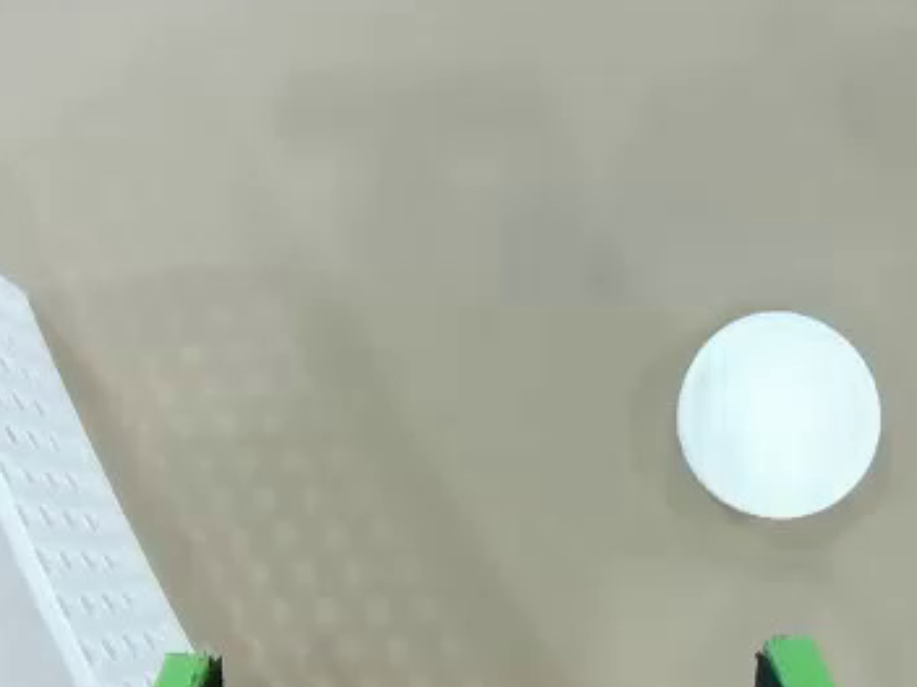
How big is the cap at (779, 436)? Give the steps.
Physical span ~ 5.4 cm
Endpoints: (779, 312), (779, 518)
Span in the image = 518 - 312 = 206 px
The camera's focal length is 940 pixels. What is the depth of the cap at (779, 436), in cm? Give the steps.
Depth = focal length * physical span / span in the image = 940 * 5.4 / 206 = 24.6 cm
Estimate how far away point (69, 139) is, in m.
0.278
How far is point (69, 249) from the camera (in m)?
0.273
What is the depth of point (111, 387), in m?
0.266
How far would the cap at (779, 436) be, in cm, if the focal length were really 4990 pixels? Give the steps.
Depth = focal length * physical span / span in the image = 4990 * 5.4 / 206 = 130.8 cm
